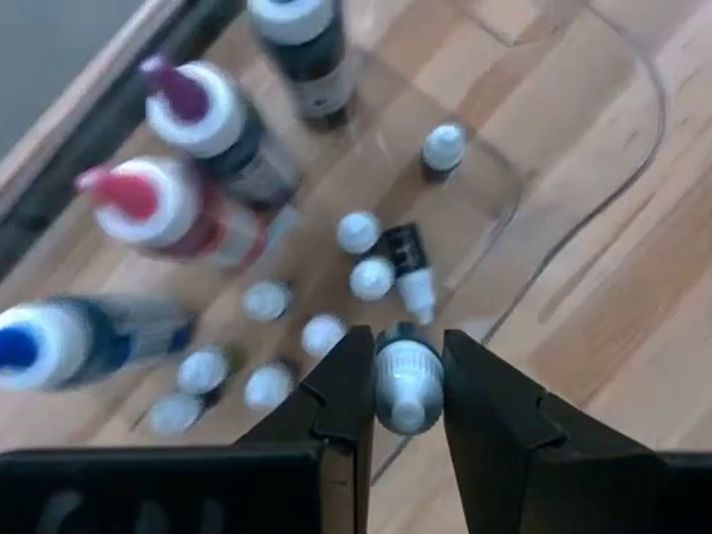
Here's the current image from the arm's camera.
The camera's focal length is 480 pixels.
nearer to lens (the small white-capped bottle at (410, 377) / the surface at (246, 252)): The small white-capped bottle at (410, 377)
real distance the surface at (71, 34) to the small white-capped bottle at (410, 377): 28.5 cm
the surface at (220, 244) depth value: 19.1 cm
the surface at (645, 257) camera distance: 23.7 cm
nearer of the surface at (178, 396) and the surface at (71, 34): The surface at (178, 396)
the surface at (497, 85) distance from viewpoint: 24.9 cm
